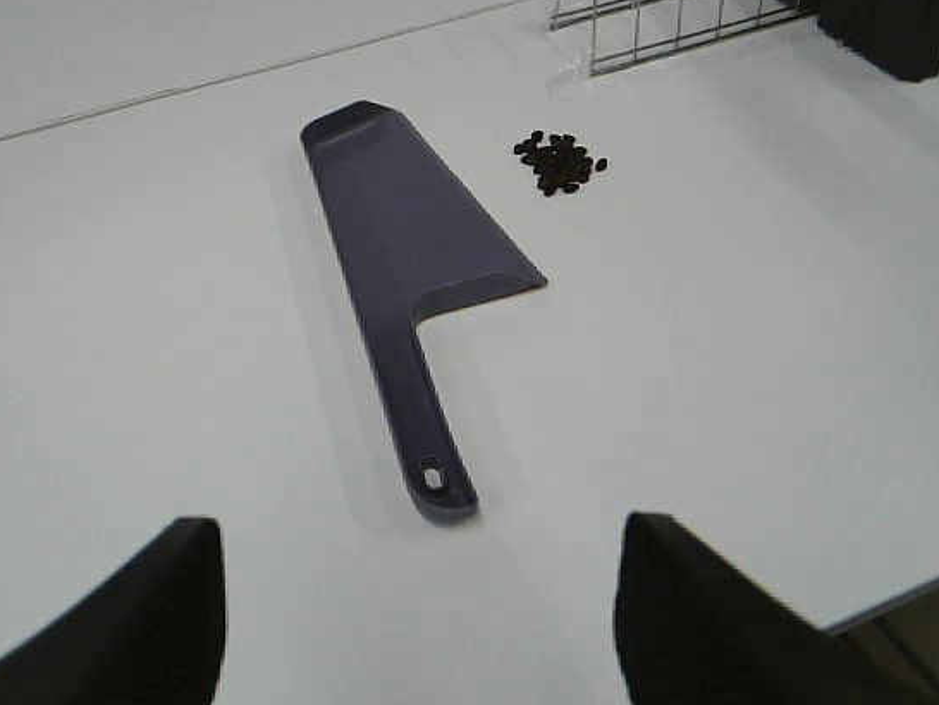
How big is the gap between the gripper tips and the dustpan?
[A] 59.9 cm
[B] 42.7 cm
B
